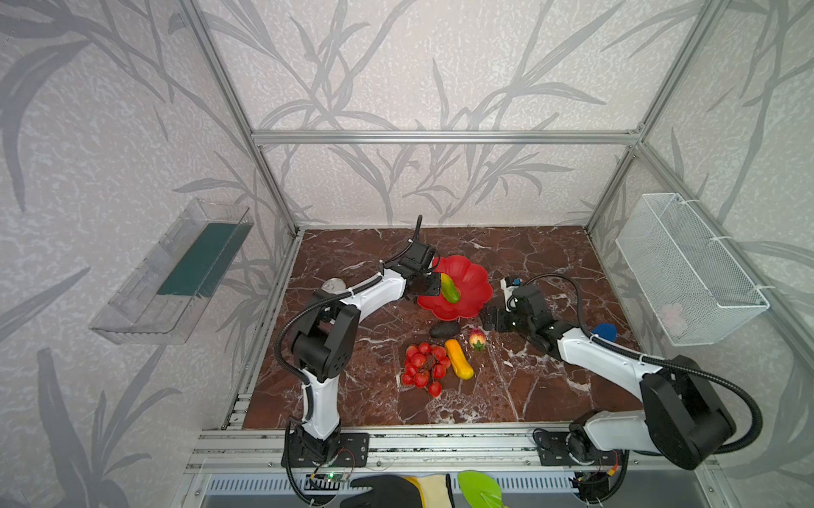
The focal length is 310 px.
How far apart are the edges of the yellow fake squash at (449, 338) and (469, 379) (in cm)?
12.2
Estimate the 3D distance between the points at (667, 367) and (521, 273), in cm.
65.1
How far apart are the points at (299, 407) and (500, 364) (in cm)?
56.2
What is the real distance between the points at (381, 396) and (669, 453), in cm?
62.0
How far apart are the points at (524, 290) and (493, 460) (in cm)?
41.4
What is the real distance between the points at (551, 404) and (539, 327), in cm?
29.0
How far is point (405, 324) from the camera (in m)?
0.978
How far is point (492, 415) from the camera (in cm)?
80.8
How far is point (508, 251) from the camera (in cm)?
117.1
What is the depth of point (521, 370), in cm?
88.6
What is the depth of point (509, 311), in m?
0.808
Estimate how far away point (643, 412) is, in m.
0.467
